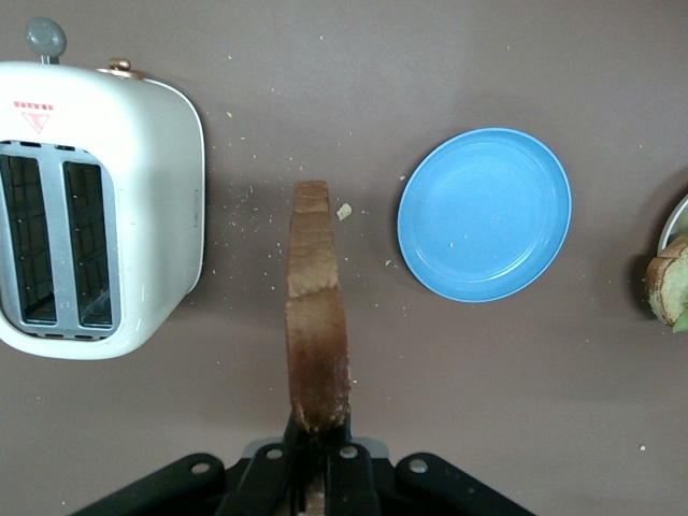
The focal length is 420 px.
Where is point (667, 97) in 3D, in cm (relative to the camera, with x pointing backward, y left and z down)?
(-45.7, -35.3, -18.3)

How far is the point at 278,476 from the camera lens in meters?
0.106

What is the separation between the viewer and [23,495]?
1.855 feet

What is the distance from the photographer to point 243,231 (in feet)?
1.548

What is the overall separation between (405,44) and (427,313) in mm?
305

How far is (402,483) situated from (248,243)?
0.399m

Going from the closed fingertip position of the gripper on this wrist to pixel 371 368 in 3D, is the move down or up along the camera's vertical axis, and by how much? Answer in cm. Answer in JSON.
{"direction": "down", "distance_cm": 7.5}

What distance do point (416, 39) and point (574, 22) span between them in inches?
6.53

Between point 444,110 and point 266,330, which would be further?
point 266,330

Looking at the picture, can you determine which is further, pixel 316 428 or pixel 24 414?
pixel 24 414

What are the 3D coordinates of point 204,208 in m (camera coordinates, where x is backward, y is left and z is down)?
(-0.460, 0.158, -0.060)

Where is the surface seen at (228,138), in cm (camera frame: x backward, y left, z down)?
(-43.8, 12.6, -13.1)

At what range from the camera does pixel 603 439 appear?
1.993ft

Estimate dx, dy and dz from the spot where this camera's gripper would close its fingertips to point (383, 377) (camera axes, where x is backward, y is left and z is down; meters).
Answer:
(-0.383, -0.057, 0.089)

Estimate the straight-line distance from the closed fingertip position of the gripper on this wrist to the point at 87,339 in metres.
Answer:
0.258

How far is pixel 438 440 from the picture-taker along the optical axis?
587 mm

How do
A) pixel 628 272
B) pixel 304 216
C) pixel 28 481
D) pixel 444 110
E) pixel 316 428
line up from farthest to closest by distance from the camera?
pixel 28 481, pixel 628 272, pixel 444 110, pixel 304 216, pixel 316 428

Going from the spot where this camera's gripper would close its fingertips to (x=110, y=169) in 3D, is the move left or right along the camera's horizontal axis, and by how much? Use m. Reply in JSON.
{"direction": "left", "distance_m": 0.154}

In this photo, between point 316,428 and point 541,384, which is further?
point 541,384

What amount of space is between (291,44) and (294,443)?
401 mm

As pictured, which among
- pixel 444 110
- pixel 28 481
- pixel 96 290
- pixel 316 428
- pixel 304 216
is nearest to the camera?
pixel 316 428

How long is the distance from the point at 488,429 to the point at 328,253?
0.536m

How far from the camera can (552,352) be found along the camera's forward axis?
553mm

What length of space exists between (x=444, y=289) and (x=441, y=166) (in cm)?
14.4

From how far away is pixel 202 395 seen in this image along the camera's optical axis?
537 mm

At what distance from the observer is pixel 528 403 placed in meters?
0.578

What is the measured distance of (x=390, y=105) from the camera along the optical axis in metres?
0.441
